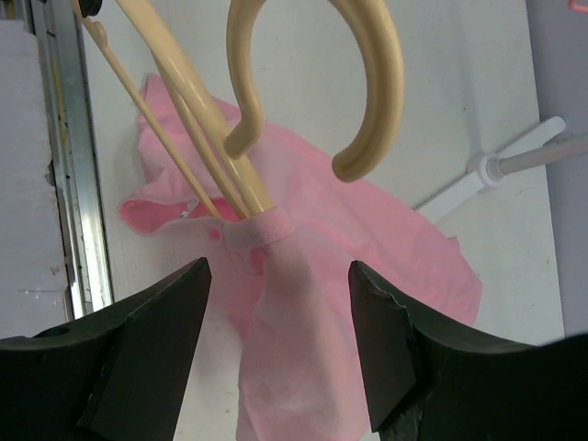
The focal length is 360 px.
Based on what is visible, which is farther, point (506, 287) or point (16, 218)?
point (506, 287)

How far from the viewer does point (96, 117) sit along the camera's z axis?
395 mm

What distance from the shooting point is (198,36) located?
1.430 ft

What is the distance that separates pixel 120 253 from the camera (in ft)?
1.301

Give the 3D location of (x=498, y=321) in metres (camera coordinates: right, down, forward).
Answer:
(0.330, 0.154, 0.577)

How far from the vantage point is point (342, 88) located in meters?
0.499

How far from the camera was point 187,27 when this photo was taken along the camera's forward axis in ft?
1.416

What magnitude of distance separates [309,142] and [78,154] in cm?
27.3

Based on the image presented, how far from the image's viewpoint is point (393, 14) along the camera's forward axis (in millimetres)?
532

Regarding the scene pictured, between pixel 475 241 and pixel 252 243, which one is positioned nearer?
pixel 252 243

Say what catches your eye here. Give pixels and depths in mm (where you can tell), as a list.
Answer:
- collar (260, 230): 150 mm
- hanging cloth (312, 367)
- hook (372, 92): 88 mm

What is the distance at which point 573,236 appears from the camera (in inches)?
23.79

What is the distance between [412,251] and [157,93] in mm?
399

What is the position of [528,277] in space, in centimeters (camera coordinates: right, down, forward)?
(39.6, 8.6, 60.2)

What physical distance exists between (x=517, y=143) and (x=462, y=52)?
0.569 ft

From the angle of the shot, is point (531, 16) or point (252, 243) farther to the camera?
point (531, 16)

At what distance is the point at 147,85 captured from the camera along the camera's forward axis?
0.413 m

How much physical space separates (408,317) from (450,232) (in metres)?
0.512
